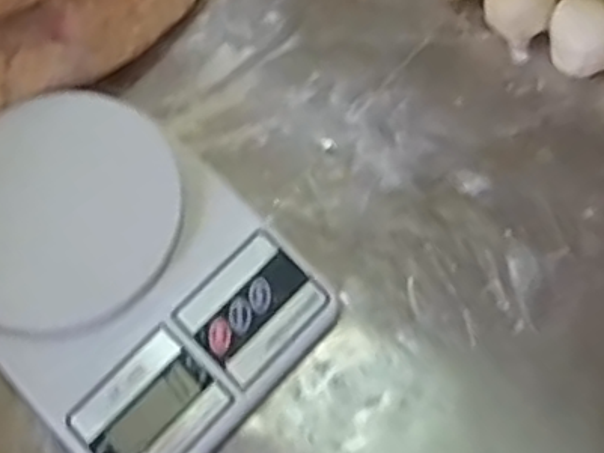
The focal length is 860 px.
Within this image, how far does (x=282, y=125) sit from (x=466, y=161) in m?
0.114

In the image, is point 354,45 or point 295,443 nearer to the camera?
point 295,443

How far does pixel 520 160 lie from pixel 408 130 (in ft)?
0.227

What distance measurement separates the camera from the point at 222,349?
463mm

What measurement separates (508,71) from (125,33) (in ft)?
0.791

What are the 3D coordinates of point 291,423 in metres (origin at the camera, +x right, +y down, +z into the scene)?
(-0.006, 0.102, 0.467)

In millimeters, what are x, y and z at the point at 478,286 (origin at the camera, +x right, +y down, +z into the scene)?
(98, 32, 495)

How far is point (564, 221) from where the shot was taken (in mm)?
512

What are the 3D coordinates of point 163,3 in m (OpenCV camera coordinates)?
(-0.086, -0.137, 0.516)

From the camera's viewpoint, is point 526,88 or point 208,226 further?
point 526,88

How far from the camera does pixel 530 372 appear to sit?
0.477m

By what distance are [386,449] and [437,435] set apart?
2.7cm

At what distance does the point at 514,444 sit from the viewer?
1.518 ft

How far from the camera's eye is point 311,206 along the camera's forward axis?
0.515m

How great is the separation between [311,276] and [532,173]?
15.4cm

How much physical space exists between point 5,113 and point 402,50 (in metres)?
0.249

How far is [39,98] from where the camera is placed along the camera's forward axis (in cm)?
48.6

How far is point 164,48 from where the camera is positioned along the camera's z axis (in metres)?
0.545

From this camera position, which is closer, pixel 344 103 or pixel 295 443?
pixel 295 443

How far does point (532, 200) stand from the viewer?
518 millimetres

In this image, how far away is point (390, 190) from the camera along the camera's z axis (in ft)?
1.691
